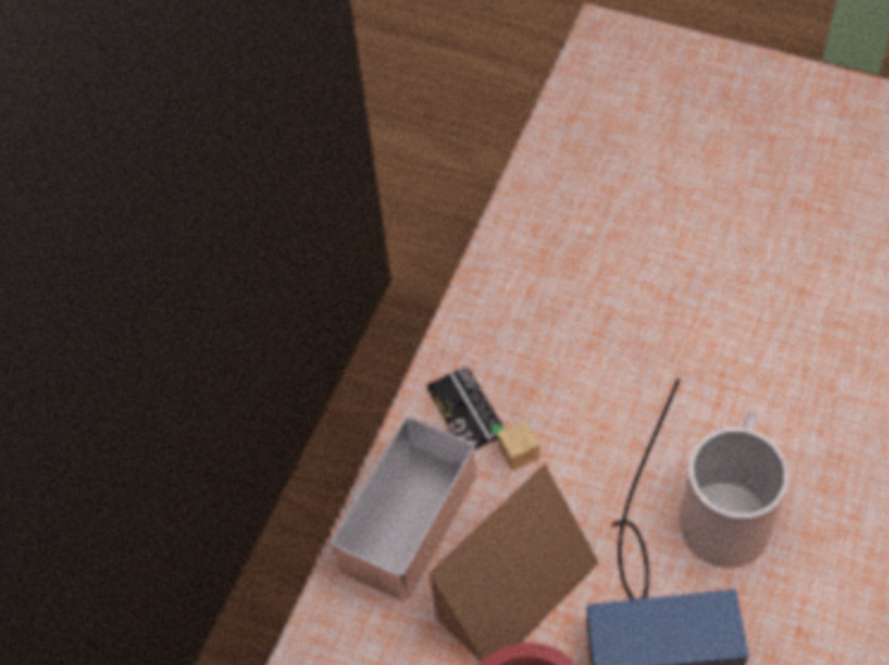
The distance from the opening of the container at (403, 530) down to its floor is 0.052 meters.
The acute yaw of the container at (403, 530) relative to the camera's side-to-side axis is 62 deg.
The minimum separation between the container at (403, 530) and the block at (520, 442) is 0.028 meters.
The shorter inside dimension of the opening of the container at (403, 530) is 0.062 meters.
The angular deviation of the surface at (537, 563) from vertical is 34 deg.
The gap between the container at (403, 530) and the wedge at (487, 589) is 0.028 meters.
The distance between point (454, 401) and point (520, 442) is 0.078 meters.
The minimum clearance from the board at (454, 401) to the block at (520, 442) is 0.007 meters.
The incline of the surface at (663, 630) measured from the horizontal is 0 deg.
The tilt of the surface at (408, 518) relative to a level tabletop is 0 deg.
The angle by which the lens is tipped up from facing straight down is 33 deg.
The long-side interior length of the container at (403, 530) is 0.123 meters.
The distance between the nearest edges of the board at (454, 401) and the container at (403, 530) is 0.010 meters.
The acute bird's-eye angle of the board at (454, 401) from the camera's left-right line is 64 deg.
